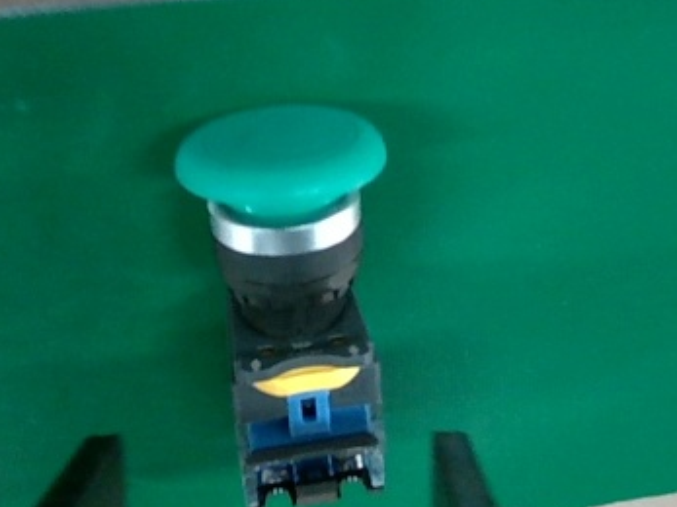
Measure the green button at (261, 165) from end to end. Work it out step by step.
True size: about 4.1 cm
Opposite edges: (176, 165), (383, 165)
Apparent size = 383 - 176 = 207 px
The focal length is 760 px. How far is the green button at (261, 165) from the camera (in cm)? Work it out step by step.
Distance = focal length * true size / apparent size = 760 * 4.1 / 207 = 15.1 cm
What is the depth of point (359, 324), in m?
0.158
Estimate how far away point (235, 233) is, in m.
0.148
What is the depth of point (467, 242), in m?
0.172
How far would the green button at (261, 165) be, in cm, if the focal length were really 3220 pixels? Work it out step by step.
Distance = focal length * true size / apparent size = 3220 * 4.1 / 207 = 63.8 cm
